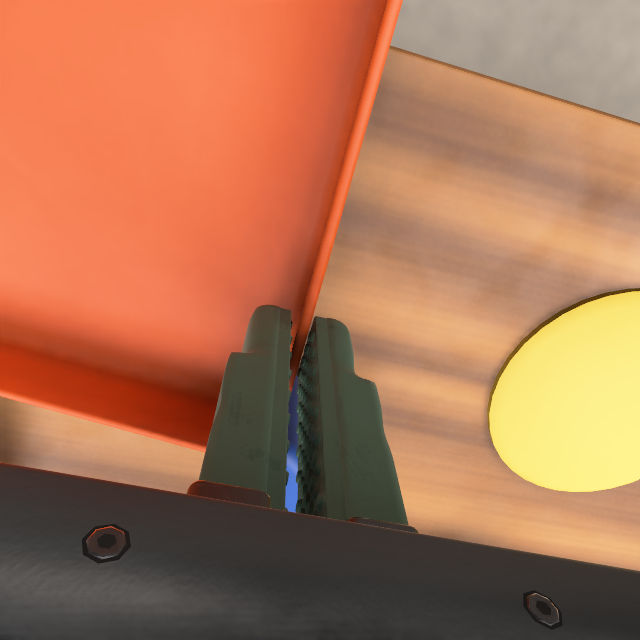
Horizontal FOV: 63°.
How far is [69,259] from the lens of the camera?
16.5 cm

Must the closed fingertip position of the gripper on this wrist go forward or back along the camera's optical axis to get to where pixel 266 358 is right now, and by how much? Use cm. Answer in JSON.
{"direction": "back", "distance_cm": 3.4}

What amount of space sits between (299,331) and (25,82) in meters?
0.10

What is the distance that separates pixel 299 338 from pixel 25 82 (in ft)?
0.34

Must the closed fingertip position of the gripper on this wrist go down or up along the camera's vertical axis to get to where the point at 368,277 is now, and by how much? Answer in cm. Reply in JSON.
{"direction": "up", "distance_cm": 2.3}

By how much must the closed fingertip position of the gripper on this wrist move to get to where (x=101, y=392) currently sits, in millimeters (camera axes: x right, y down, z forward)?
(-62, 17, 14)

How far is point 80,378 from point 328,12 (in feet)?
0.43

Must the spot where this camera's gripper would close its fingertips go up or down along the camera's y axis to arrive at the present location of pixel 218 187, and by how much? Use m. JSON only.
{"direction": "up", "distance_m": 0.045}

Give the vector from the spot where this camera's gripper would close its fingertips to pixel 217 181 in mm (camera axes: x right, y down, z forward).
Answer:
(-22, -46, -2)

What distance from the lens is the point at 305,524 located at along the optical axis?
2.51 inches

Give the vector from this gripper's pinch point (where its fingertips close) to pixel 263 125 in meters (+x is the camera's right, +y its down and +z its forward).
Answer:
(-0.008, -0.059, -0.010)

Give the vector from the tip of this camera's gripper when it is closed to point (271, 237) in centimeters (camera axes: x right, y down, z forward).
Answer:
(-0.7, -3.1, 0.3)

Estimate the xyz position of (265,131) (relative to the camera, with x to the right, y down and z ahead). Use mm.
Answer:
(-15, -52, 143)

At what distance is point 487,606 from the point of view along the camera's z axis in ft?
0.20

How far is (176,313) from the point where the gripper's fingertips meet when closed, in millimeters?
43

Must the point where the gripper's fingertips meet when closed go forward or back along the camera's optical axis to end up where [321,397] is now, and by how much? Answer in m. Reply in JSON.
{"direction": "back", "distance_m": 0.040}

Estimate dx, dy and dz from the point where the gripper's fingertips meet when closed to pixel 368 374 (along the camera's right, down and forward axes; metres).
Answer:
(0.028, 0.018, 0.076)

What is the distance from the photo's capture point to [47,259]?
165 mm

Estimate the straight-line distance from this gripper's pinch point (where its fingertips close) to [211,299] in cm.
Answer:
3.3

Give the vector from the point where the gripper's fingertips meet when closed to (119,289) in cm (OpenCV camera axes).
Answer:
(-5.7, -1.6, 1.5)
